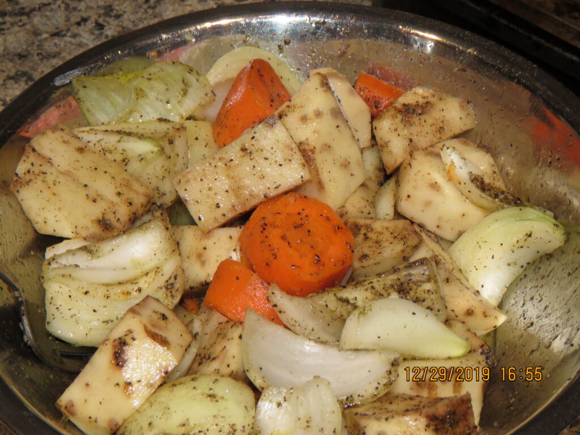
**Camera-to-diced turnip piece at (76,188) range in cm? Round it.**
30

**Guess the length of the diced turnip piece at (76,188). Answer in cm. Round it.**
5

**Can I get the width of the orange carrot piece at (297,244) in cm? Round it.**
4

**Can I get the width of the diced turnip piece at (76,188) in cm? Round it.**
3

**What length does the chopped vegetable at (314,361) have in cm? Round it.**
5

